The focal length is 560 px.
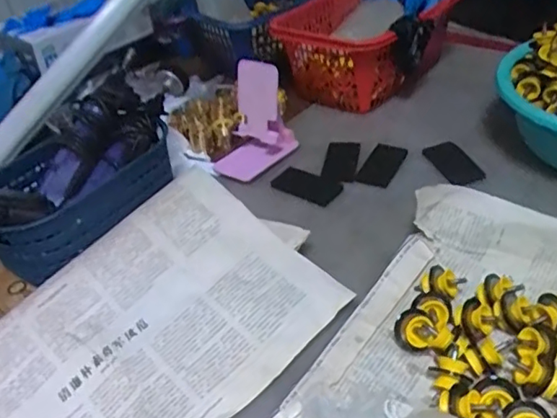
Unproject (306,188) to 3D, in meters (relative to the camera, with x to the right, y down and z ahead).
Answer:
(0.033, -0.025, 0.666)

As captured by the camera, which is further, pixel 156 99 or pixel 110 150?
pixel 156 99

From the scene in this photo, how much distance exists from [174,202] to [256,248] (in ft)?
0.326

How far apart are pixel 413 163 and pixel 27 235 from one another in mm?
438

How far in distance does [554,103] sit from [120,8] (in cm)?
51.1

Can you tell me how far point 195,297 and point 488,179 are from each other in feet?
1.191

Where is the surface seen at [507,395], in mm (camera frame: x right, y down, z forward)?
(164, 134, 400)

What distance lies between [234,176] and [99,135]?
167 mm

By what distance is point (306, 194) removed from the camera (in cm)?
65.9

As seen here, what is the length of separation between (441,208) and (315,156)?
0.211 meters

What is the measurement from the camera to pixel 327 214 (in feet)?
2.070

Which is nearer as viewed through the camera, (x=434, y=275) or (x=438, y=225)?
(x=434, y=275)

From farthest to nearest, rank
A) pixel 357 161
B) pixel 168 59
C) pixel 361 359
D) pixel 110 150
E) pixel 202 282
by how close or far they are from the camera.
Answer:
1. pixel 168 59
2. pixel 357 161
3. pixel 110 150
4. pixel 202 282
5. pixel 361 359

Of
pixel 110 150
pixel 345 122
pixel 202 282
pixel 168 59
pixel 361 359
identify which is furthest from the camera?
pixel 168 59

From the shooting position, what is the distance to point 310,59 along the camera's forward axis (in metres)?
0.805

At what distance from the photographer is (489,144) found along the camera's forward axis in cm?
70.5

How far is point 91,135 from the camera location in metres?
0.655

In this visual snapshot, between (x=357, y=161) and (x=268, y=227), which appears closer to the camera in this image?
(x=268, y=227)

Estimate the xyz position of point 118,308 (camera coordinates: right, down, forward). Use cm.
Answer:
(-14.7, 9.2, 51.2)

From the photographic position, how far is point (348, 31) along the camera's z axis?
2.917 ft

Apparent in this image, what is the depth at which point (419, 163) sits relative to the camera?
2.226 feet

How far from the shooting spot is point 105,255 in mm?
538

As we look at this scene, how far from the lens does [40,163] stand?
63.8 centimetres
